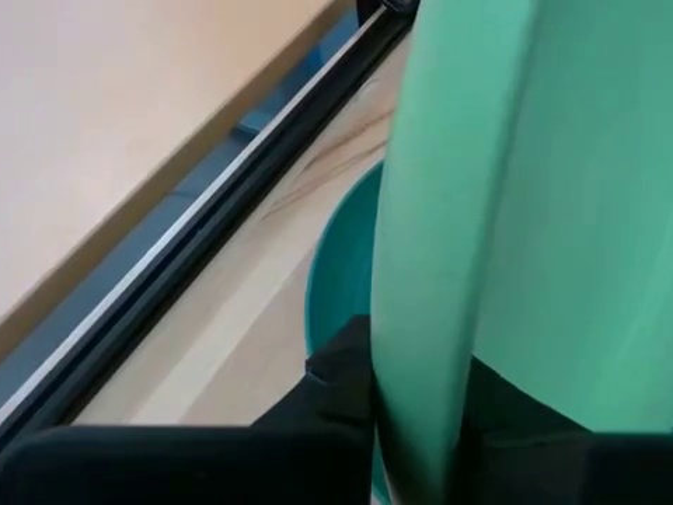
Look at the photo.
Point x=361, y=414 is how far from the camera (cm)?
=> 6.1 centimeters.
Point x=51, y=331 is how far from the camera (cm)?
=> 29.6 centimeters.
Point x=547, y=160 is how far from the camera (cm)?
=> 13.2 centimeters.
